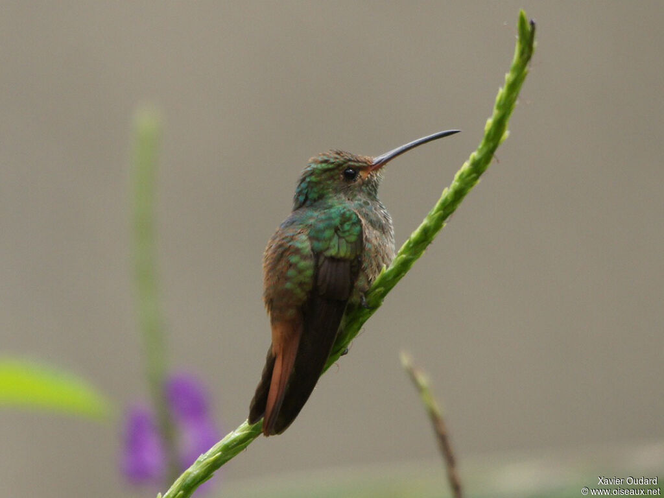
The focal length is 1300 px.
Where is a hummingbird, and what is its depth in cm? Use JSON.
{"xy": [320, 273], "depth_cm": 25.7}
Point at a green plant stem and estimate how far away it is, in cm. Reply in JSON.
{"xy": [148, 273], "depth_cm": 33.6}
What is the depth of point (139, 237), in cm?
33.5
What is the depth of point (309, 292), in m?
0.26
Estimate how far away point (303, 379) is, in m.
0.24
